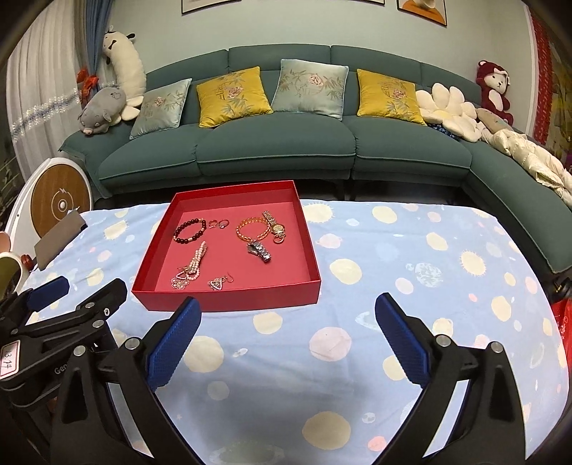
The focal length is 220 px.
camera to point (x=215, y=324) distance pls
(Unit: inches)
9.8 inches

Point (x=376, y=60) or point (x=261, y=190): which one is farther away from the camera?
Point (x=376, y=60)

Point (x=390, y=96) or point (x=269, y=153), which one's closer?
Point (x=269, y=153)

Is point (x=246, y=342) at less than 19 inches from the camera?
Yes

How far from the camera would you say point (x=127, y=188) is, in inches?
39.9 inches

